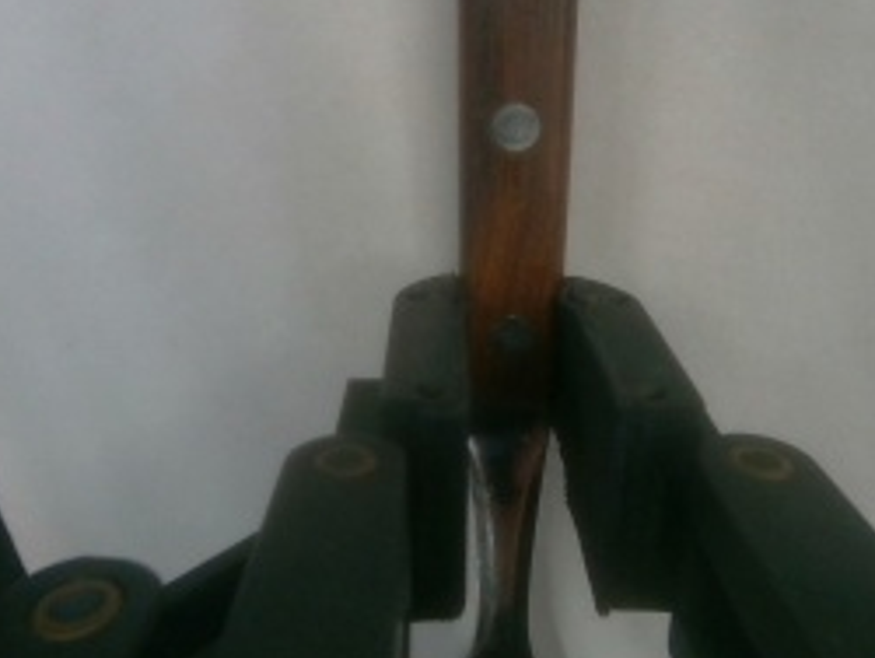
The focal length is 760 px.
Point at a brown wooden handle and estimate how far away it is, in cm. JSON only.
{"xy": [509, 40], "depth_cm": 7.9}
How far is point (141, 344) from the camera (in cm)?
12.3
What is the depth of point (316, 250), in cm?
12.1
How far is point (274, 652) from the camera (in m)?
0.047
